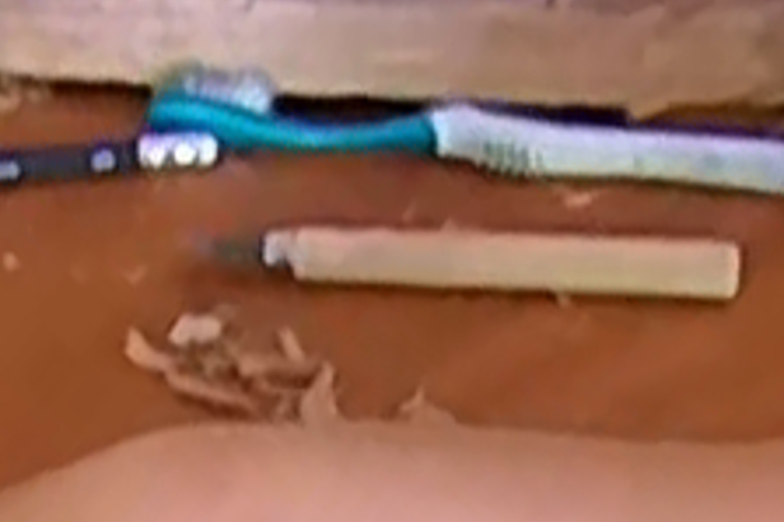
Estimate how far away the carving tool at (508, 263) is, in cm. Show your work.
Edge pixels: (212, 249), (741, 270)
Real size across the line of sight ≈ 12.1 cm
Size in pixels = √((741 - 212)² + (270 - 249)²) = 529 px
Focal length ≈ 2130 px
Depth = focal length · real size / size in pixels = 2130 · 12.1 / 529 = 48.7 cm
